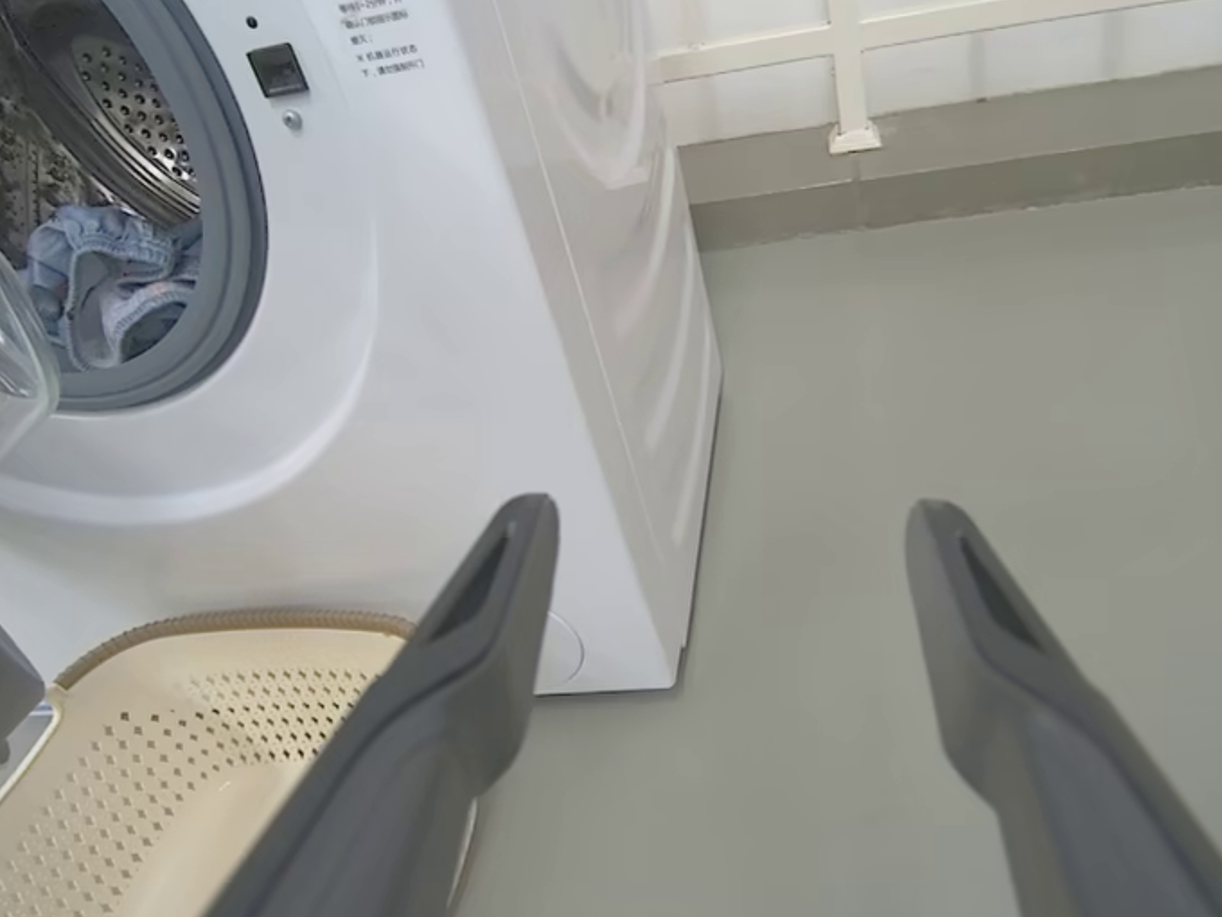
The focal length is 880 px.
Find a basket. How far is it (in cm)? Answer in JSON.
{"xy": [61, 894], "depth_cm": 53.0}
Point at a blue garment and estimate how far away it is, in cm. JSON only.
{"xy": [108, 274], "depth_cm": 50.3}
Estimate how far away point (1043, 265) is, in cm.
101.5
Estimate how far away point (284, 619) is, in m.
0.562
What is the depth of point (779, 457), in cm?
80.5
